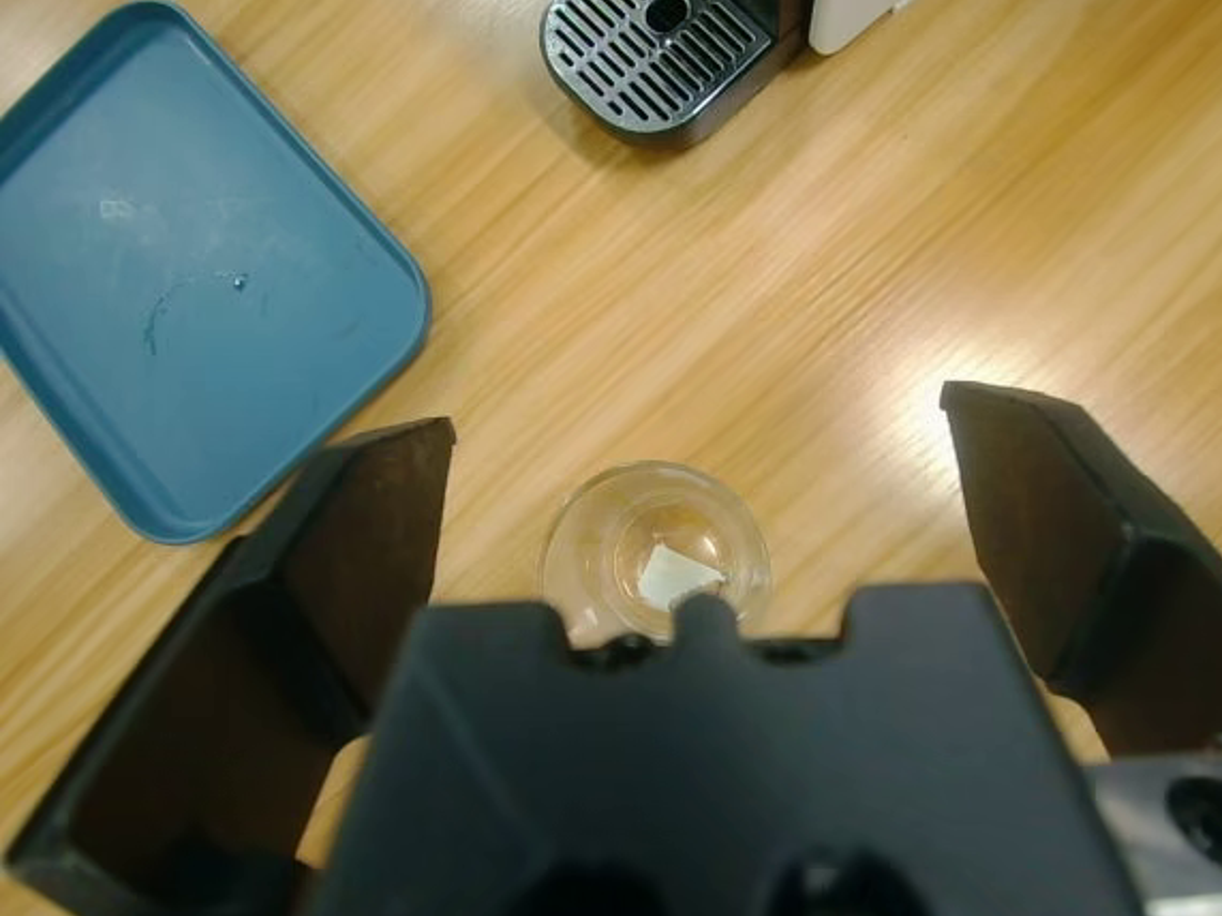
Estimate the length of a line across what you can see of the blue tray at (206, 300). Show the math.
Actual size ≈ 17.0 cm
Edges: (32, 395), (304, 145)
Size in pixels = √((304 - 32)² + (395 - 145)²) = 369 px
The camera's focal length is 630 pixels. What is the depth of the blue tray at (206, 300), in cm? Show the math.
Distance from the camera = focal length × actual size / size in pixels = 630 × 17.0 / 369 = 29.0 cm
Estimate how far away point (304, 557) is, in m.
0.08
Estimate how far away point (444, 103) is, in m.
0.29
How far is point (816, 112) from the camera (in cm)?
28.2
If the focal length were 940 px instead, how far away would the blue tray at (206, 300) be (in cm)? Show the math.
Distance from the camera = focal length × actual size / size in pixels = 940 × 17.0 / 369 = 43.3 cm
